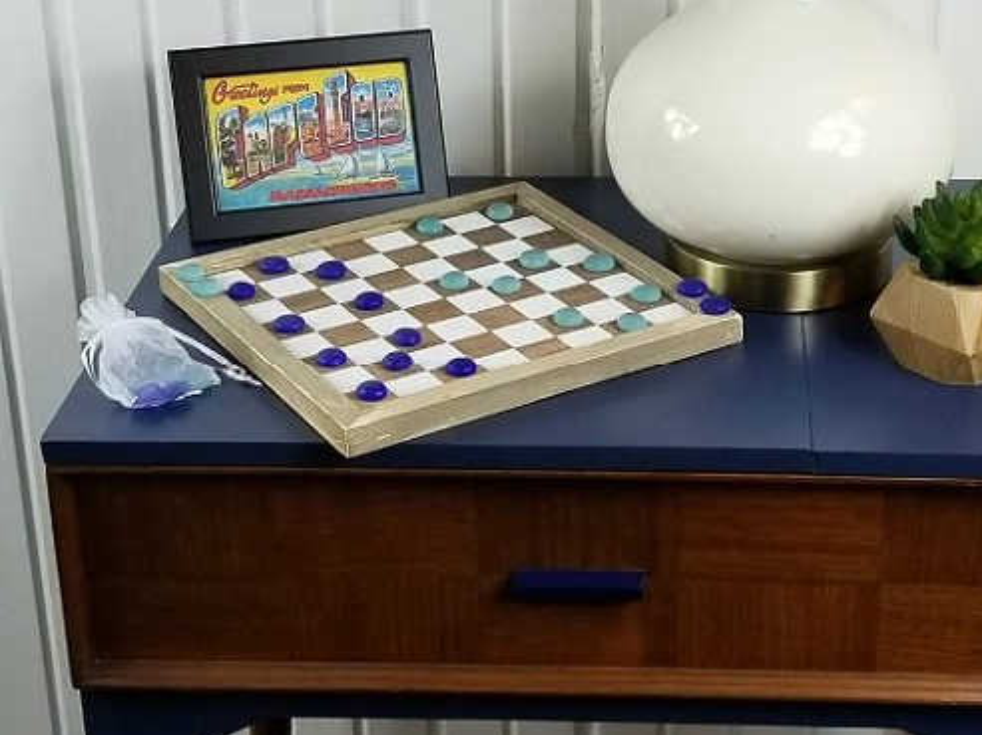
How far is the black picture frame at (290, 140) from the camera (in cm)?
151.0
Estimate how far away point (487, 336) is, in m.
1.398
